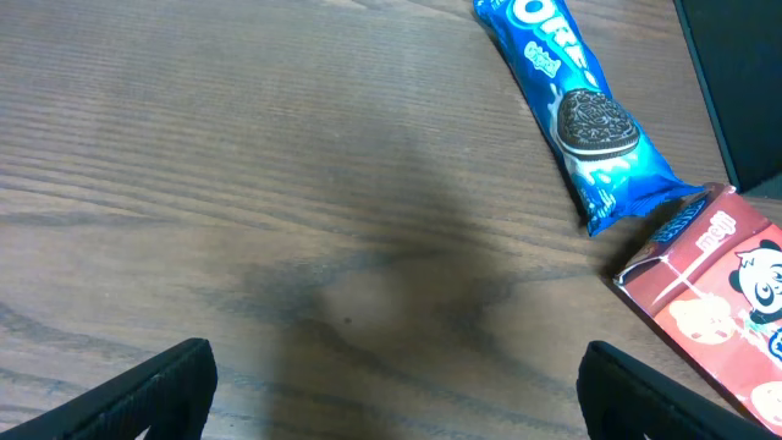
Q: Suppose I mirror this picture across its vertical axis. Would the glossy blue packet at column 620, row 172 then appear on the right or left? Format: JSON
A: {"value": "left"}
Q: If this photo were rotated 180 degrees, would the red snack box at column 701, row 276 end up right of centre? Format: JSON
A: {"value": "no"}
